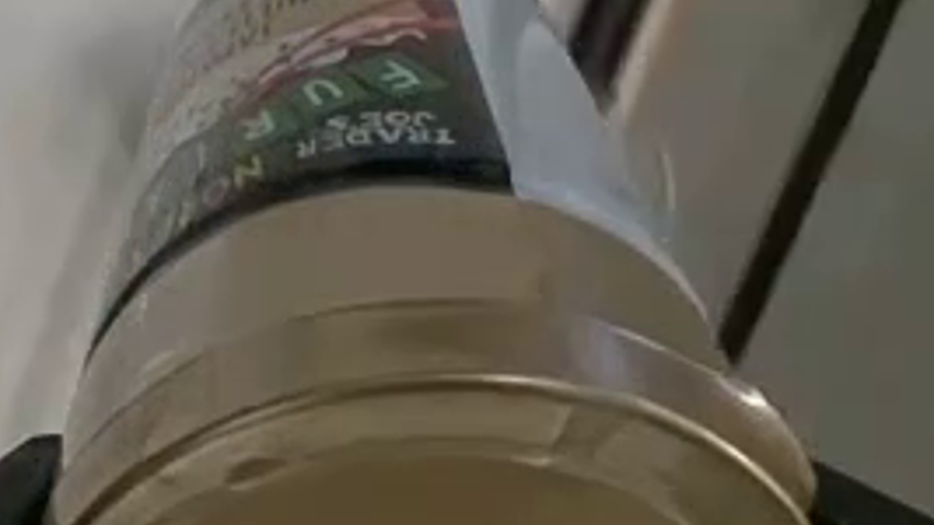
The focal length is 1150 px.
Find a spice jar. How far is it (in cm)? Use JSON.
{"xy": [400, 435], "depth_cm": 7.7}
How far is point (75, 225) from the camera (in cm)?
38.9
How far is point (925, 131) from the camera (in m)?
1.85
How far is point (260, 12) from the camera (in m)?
0.13
